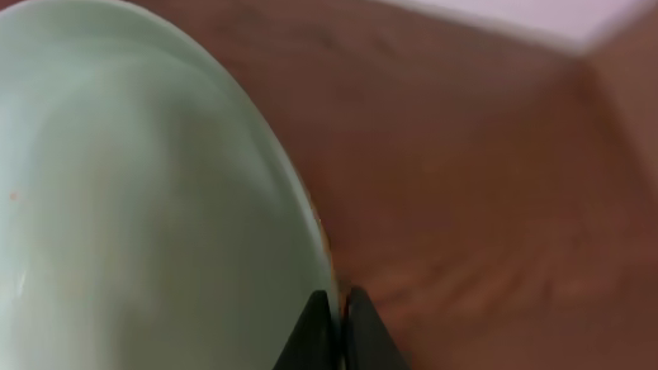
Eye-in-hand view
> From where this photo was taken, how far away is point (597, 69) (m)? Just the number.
0.603
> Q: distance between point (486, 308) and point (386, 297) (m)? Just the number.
0.091
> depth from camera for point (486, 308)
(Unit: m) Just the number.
0.329
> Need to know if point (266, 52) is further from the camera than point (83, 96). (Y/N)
Y
